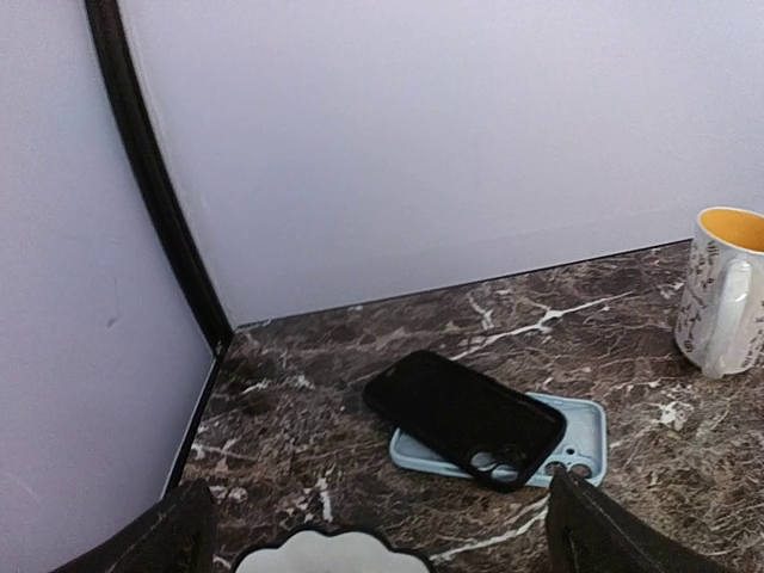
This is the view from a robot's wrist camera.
Tell me the along-axis distance from the gripper's tips to the mug located at (x=720, y=325).
(A) 0.08 m
(B) 0.14 m
(B)
Where does the mug located at (x=720, y=325) sit laterally compared with the fingertips?
(A) 0.26 m to the right
(B) 0.26 m to the left
(A)
Looking down the gripper's axis, how far ahead of the tips is the light blue case located at (x=581, y=450)?
(A) 0.21 m
(B) 0.06 m
(C) 0.11 m
(C)
